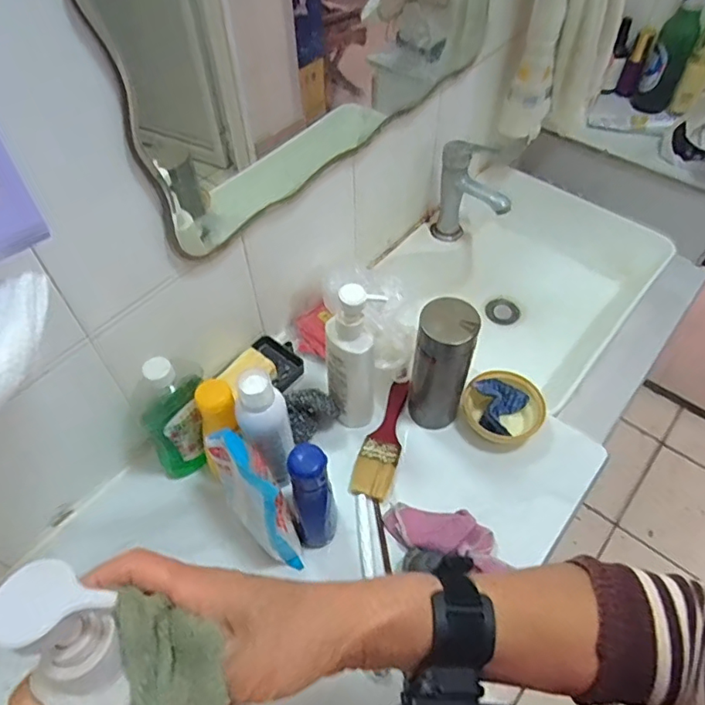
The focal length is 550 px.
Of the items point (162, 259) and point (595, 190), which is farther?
point (595, 190)

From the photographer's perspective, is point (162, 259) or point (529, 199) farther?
point (529, 199)

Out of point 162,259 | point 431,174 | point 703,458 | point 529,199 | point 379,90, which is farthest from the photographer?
point 703,458

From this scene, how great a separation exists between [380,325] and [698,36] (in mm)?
928

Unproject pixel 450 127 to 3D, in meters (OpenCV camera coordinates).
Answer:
(0.159, -0.366, 0.904)

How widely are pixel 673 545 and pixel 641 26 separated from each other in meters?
1.25

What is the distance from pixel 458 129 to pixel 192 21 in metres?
1.53

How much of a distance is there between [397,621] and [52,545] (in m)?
0.51

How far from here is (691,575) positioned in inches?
57.33

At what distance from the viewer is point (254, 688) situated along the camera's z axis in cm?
26.4

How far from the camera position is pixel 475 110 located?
0.95 m

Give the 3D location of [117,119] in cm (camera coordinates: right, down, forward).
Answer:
(-18.8, -18.6, 44.2)

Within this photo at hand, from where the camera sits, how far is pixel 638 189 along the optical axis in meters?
1.11

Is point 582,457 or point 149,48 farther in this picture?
point 149,48

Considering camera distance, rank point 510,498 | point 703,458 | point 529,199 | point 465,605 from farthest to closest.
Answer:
point 703,458 → point 529,199 → point 510,498 → point 465,605

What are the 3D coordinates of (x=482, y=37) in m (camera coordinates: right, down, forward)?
(0.200, -0.484, 0.852)

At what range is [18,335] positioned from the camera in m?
0.29

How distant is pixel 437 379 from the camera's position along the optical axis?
2.128ft

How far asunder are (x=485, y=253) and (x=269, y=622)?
933mm

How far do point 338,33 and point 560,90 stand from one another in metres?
1.86

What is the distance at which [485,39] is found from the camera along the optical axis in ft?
2.75

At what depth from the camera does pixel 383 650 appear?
29.3 cm

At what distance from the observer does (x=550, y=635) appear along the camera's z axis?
308 millimetres
